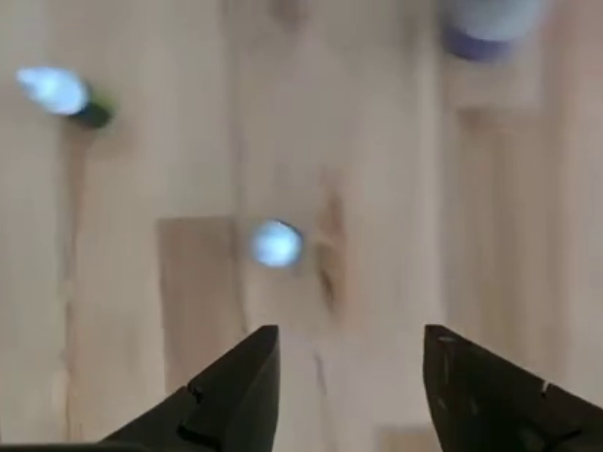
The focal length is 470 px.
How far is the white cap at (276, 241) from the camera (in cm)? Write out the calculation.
True size ≈ 1.9 cm
Edges: (276, 220), (276, 268)
Apparent size = 268 - 220 = 48 px
Depth = focal length × true size / apparent size = 470 × 1.9 / 48 = 18.6 cm
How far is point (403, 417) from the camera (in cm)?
21.7
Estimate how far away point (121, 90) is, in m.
0.224
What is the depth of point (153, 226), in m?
0.225
